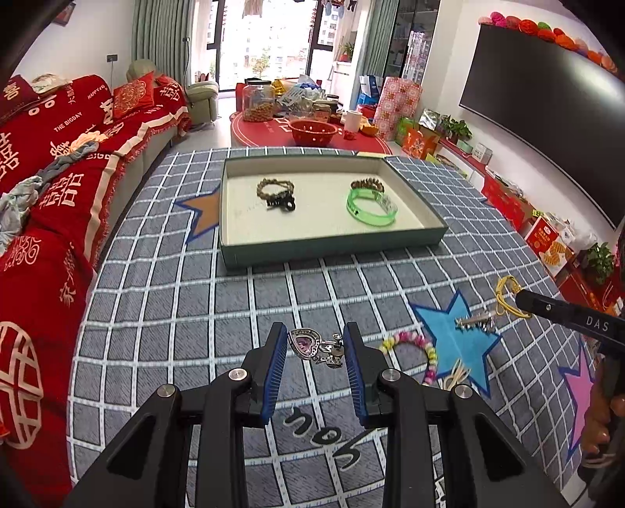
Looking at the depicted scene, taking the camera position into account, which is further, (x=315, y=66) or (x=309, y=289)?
(x=315, y=66)

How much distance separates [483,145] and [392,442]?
247.8 cm

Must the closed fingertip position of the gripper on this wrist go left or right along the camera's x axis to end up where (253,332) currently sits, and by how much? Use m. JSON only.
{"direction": "left", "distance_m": 0.054}

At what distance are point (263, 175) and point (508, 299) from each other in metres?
0.434

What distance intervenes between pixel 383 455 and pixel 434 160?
86.49 inches

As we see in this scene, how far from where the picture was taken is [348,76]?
289.3 cm

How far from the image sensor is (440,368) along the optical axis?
0.196m

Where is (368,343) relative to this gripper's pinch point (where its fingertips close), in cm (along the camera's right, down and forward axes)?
(4.9, 3.4, 7.8)

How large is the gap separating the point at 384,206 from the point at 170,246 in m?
0.302

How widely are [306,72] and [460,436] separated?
16.602ft

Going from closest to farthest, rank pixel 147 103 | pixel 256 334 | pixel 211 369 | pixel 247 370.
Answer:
1. pixel 247 370
2. pixel 211 369
3. pixel 256 334
4. pixel 147 103

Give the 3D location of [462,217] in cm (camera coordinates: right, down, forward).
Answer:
(28.2, -9.7, 39.3)

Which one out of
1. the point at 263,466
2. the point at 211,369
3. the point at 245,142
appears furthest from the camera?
the point at 245,142

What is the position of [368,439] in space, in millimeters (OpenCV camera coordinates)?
(41, 134, 150)

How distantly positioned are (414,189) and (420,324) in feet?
0.756

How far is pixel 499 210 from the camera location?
131.2 cm

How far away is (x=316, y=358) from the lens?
0.403 ft

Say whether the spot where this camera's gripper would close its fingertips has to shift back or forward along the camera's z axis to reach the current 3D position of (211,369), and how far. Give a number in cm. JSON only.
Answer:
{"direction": "forward", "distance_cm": 4.2}

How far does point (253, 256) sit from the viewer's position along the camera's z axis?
23.7 cm

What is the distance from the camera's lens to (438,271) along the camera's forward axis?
0.929ft

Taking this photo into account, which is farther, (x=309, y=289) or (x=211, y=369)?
(x=309, y=289)

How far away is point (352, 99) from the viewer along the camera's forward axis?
2822 millimetres

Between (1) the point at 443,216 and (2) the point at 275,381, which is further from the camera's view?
(1) the point at 443,216

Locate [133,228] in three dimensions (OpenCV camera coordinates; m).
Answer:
(-0.255, -0.055, 0.264)

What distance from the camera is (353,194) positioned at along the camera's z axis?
1.129 feet

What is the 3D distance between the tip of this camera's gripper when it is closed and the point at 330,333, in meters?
0.085

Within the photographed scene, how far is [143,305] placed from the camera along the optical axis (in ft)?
0.653
